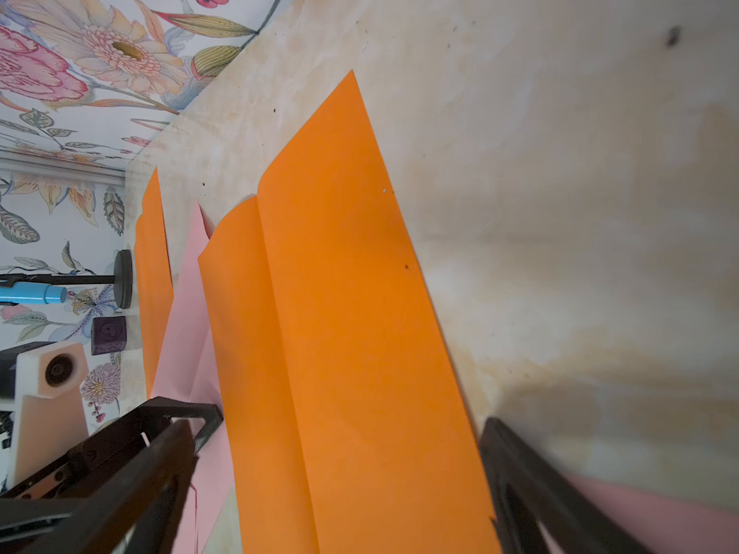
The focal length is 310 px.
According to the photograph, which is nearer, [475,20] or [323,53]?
[475,20]

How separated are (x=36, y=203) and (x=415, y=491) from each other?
2.769 feet

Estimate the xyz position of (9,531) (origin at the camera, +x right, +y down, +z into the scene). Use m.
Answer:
(-0.178, 0.117, 0.138)

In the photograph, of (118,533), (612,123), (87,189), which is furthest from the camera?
(87,189)

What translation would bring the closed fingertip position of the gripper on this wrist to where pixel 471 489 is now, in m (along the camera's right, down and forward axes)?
(0.043, 0.017, 0.011)

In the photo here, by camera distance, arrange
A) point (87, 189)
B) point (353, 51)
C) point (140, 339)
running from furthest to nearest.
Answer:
point (87, 189) > point (140, 339) > point (353, 51)

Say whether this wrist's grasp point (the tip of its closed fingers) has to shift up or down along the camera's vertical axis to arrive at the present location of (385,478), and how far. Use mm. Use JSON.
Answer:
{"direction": "down", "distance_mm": 29}

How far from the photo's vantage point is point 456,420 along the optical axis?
4.38 inches

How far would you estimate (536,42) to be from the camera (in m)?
0.095

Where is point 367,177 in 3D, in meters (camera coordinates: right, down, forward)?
(-0.002, -0.042, 0.139)

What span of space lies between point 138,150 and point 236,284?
1.506ft

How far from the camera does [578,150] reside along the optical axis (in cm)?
8.9

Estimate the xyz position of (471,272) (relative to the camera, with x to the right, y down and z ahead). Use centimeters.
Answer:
(3.3, -0.2, 10.9)

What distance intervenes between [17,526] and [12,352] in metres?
0.103

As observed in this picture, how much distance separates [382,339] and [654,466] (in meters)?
0.081

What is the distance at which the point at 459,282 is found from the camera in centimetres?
11.2

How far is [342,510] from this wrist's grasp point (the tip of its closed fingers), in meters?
0.075

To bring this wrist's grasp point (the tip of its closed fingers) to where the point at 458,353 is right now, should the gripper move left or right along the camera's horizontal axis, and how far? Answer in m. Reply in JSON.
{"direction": "right", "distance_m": 0.040}

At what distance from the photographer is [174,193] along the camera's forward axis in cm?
34.8

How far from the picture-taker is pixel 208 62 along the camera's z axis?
249 millimetres

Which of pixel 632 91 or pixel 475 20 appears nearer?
pixel 632 91

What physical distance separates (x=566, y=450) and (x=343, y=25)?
0.603 feet

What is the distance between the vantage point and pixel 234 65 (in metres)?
0.235

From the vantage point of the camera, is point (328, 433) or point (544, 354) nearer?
point (544, 354)

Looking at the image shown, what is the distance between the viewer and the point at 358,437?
0.466 ft

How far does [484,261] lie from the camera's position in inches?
4.18

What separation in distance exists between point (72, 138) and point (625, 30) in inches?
25.77
